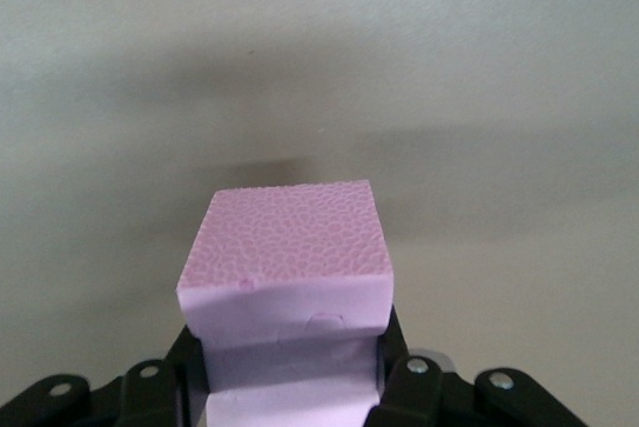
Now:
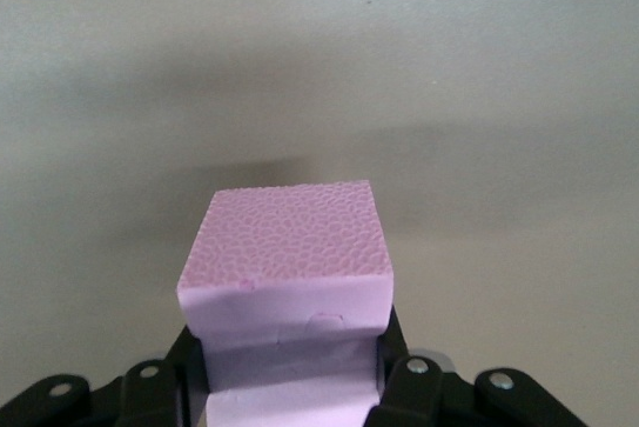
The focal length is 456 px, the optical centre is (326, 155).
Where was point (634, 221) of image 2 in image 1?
[535, 267]
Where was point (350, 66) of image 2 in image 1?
[237, 113]
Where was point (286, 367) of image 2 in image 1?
moved
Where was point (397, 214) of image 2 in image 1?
hidden
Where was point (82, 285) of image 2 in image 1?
out of view
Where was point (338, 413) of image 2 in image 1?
moved
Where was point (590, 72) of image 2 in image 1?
[479, 120]
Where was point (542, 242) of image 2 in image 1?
[442, 286]
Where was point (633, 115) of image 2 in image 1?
[527, 163]
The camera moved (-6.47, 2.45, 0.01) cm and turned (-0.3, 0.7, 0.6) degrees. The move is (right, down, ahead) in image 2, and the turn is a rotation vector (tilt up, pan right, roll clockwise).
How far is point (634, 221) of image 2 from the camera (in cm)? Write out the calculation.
Match in image 1: (535, 267)
Lens distortion: small
Without the rotation = (535, 267) rotated by (0.3, -0.7, -0.6) degrees = (529, 262)
Parallax in x = 529 - 634 = -105 px
Pixels from centre = 529 - 326 = 203 px
Depth = (focal length * move right - pixels from centre * move ahead) / parallax = (456 * (-6.47) - 203 * 0.01) / (-105) = (-2950.32 - 2.03) / (-105) = -2952.35 / (-105) = 28.1 cm
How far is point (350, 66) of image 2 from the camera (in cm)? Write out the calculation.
Match in image 1: (237, 113)
Lens distortion: small
Without the rotation = (237, 113) rotated by (0.3, -0.7, -0.6) degrees = (231, 111)
Parallax in x = 231 - 350 = -119 px
Pixels from centre = 231 - 326 = -95 px
Depth = (focal length * move right - pixels from centre * move ahead) / parallax = (456 * (-6.47) - (-95) * 0.01) / (-119) = (-2950.32 - (-0.95)) / (-119) = -2949.37 / (-119) = 24.8 cm
